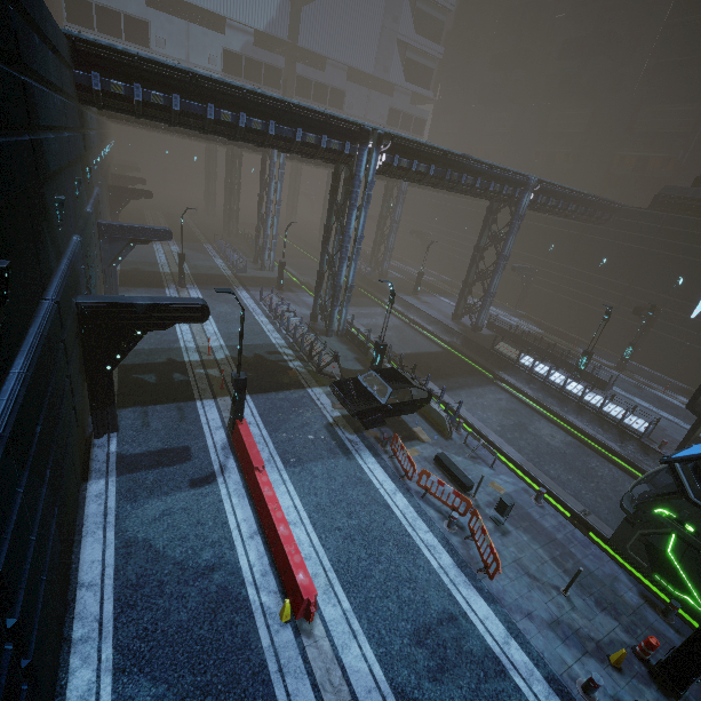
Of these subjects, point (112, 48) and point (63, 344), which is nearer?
point (63, 344)

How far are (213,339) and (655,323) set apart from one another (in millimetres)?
34951

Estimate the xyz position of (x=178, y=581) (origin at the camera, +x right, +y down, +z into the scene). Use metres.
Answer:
(-4.19, 5.64, 8.86)

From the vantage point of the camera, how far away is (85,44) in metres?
14.0

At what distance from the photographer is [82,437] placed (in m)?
11.7

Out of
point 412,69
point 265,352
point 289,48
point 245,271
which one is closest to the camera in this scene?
point 265,352

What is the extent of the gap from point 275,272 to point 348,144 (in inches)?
740

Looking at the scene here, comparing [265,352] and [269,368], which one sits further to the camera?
[265,352]

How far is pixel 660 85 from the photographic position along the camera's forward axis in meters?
41.1

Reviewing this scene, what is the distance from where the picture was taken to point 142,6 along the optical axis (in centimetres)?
4131

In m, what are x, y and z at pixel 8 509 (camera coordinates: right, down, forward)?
(-4.11, 1.91, 4.37)

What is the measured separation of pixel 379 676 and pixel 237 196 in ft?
156

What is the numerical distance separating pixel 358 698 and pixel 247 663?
2424 millimetres

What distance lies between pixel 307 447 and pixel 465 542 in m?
6.37

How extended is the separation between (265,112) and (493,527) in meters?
19.3

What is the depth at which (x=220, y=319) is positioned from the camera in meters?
23.4

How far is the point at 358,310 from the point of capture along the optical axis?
33931mm

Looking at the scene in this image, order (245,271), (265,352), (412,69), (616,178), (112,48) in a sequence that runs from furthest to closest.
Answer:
(412,69)
(616,178)
(245,271)
(265,352)
(112,48)

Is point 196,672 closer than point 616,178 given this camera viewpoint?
Yes

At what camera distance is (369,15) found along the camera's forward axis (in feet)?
171

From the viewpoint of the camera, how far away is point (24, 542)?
4.85 meters

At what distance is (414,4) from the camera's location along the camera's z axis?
54.5m

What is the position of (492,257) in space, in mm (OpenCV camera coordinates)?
(17172, -11199, 44452)
